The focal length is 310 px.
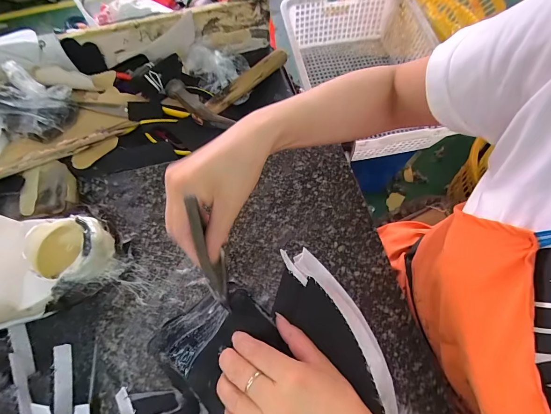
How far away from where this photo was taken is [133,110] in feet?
1.467

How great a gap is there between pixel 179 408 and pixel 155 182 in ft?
0.862

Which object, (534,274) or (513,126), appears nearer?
(534,274)

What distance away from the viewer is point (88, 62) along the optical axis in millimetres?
454

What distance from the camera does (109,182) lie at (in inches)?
15.94

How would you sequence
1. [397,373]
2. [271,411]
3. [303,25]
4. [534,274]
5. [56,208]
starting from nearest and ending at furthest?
[534,274] → [271,411] → [397,373] → [56,208] → [303,25]

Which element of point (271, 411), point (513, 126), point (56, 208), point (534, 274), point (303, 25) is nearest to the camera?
point (534, 274)

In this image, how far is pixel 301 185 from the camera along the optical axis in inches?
16.17

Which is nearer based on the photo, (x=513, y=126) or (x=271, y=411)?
(x=513, y=126)

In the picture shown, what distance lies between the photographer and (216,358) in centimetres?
29.1

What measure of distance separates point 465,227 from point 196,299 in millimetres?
280

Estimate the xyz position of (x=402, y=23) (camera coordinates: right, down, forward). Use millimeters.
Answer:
(349, -503, 838)

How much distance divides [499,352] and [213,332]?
9.09 inches

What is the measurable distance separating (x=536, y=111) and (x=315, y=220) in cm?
24.1

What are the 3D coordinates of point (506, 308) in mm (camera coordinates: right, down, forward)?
(149, 66, 197)

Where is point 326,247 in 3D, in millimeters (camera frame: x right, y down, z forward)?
(63, 51, 378)

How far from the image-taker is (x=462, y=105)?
0.235 metres

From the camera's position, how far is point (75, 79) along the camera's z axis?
0.433m

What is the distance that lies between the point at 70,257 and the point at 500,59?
1.452ft

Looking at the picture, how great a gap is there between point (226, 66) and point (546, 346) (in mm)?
485

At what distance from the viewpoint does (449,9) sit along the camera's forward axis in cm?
116.8

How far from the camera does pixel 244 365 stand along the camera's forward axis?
0.252m

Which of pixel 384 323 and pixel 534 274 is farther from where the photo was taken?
pixel 384 323
